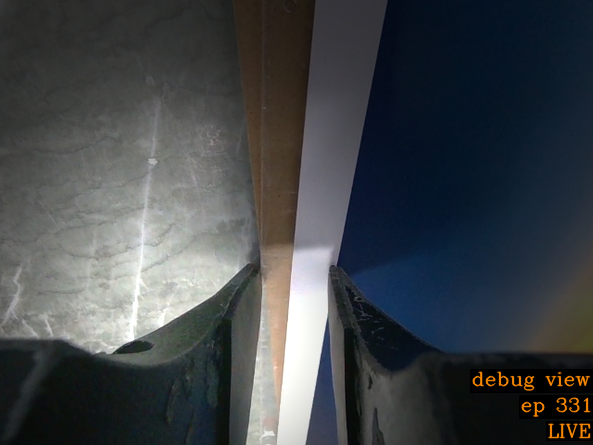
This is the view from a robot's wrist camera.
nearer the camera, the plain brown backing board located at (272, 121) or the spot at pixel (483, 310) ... the plain brown backing board located at (272, 121)
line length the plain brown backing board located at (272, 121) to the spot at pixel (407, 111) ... 38 mm
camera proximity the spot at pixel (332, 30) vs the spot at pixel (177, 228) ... the spot at pixel (332, 30)
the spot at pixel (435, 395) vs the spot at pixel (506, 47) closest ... the spot at pixel (435, 395)
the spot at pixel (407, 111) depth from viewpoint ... 111 mm
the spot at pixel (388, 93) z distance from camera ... 108 mm
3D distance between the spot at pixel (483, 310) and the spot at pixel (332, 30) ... 125 mm
